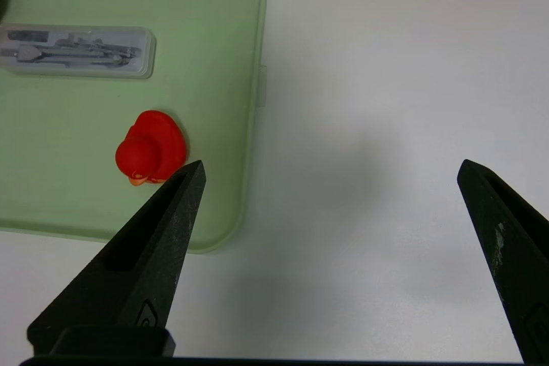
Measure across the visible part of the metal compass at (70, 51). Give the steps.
True size: about 2.1 cm
Edge pixels: (70, 64), (71, 37)
Size in the image = sqrt((71 - 70)^2 + (64 - 37)^2) = 27 px
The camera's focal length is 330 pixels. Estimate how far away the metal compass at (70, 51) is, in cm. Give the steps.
Depth = focal length * true size / size in the image = 330 * 2.1 / 27 = 25.7 cm
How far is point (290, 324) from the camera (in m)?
0.228
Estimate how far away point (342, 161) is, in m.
0.231
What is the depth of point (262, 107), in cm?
24.1
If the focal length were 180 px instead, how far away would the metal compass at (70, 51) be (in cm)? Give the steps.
Depth = focal length * true size / size in the image = 180 * 2.1 / 27 = 14.0 cm
